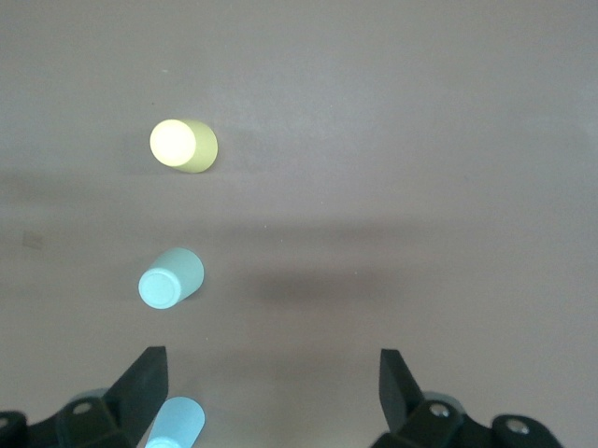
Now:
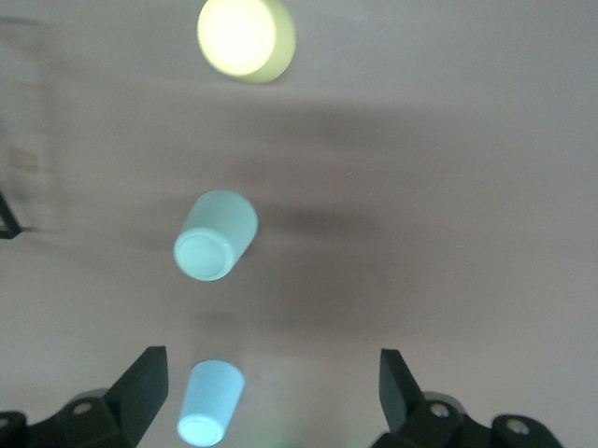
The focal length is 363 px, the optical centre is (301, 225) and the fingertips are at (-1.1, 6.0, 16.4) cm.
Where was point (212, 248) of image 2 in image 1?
[166, 283]
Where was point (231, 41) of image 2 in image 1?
[169, 147]
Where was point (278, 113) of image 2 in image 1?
[212, 191]
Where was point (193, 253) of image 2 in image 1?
[152, 286]
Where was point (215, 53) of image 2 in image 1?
[160, 155]
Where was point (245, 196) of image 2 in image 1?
[194, 252]
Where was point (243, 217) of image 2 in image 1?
[192, 265]
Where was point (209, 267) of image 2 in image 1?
[163, 297]
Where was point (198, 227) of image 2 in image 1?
[156, 267]
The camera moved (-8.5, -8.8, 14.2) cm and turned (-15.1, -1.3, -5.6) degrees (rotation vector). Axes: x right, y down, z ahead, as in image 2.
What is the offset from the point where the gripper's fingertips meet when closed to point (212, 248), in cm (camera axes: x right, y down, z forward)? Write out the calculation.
Same point in image 1: (166, 283)
Lens distortion: small
Corrected for the turn = (166, 283) rotated by (15.1, 1.3, 5.6) degrees = (175, 174)
Shift in y = 174 - 248 = -74 px
Pixels from centre = 174 - 225 = -51 px
Depth = (focal length * move down - pixels from centre * move ahead) / shift = (363 * (-8.8) - (-51) * 14.2) / (-74) = (-3194.4 - (-724.2)) / (-74) = -2470.2 / (-74) = 33.4 cm
Right of the camera = (x - centre x) * depth / focal length = (212 - 301) * 33.4 / 363 = -8.2 cm
Down from the camera = (y - centre y) * depth / focal length = (248 - 225) * 33.4 / 363 = 2.1 cm
From the fingertips = (right, down, depth) - fingertips = (-8.2, 2.1, 33.4) - (-1.1, 6.0, 16.4) = (-7.1, -3.9, 17.0) cm
Between the fingers? no
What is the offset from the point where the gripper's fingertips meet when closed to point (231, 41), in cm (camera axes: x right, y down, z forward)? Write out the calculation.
Same point in image 1: (169, 147)
Lens distortion: small
Corrected for the turn = (169, 147) rotated by (15.1, 1.3, 5.6) degrees = (179, 26)
Shift in x = 179 - 231 = -52 px
Pixels from centre = 179 - 301 = -122 px
Depth = (focal length * move right - pixels from centre * move ahead) / shift = (363 * (-8.5) - (-122) * 14.2) / (-52) = (-3085.5 - (-1732.4)) / (-52) = -1353.1 / (-52) = 26.0 cm
Right of the camera = (x - centre x) * depth / focal length = (231 - 301) * 26.0 / 363 = -5.0 cm
Down from the camera = (y - centre y) * depth / focal length = (41 - 225) * 26.0 / 363 = -13.2 cm
From the fingertips = (right, down, depth) - fingertips = (-5.0, -13.2, 26.0) - (-1.1, 6.0, 16.4) = (-3.9, -19.2, 9.6) cm
Between the fingers? no
